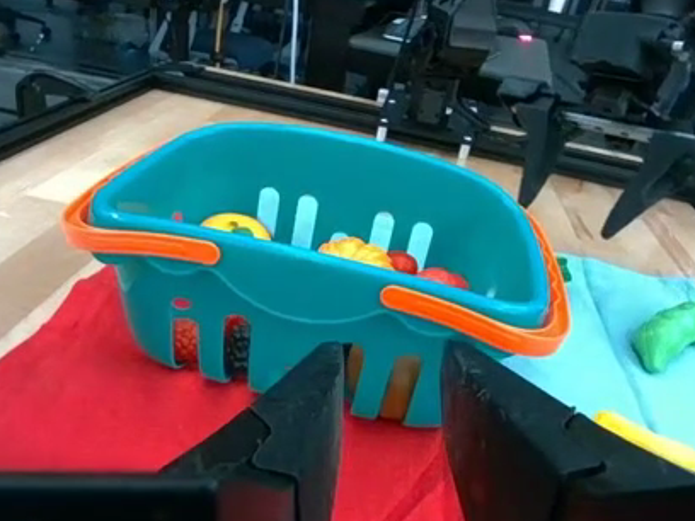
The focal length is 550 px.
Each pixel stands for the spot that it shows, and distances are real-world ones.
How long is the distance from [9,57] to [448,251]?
3989 mm

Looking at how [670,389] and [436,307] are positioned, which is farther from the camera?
[670,389]

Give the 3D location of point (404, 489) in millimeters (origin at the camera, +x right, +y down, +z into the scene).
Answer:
(27, 107, 253)

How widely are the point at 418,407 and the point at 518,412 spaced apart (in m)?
0.204

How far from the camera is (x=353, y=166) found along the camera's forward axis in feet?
1.195

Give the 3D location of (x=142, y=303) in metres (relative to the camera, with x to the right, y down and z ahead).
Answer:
(-0.099, 0.021, 0.264)

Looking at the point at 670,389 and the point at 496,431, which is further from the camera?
the point at 670,389

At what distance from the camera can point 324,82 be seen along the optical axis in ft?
3.547

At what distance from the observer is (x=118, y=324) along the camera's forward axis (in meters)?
0.317

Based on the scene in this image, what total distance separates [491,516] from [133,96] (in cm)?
72.7

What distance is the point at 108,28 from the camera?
11.353 ft

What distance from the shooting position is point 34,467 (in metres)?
0.230

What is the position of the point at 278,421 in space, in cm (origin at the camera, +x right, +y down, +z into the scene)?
(-0.9, 2.1, 7.0)

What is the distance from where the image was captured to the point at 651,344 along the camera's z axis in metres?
0.372

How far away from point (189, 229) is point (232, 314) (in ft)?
0.144

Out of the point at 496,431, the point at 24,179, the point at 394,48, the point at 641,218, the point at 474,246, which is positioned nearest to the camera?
the point at 496,431

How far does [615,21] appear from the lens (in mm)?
362

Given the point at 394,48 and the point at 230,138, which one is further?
the point at 394,48

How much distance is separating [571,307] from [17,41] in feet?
13.458

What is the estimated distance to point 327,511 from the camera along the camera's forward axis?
3.25 inches

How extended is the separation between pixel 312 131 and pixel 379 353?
0.565 ft

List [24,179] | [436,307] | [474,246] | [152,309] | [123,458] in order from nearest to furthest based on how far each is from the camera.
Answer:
[436,307] → [123,458] → [152,309] → [474,246] → [24,179]

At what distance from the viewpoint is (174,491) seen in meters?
0.034
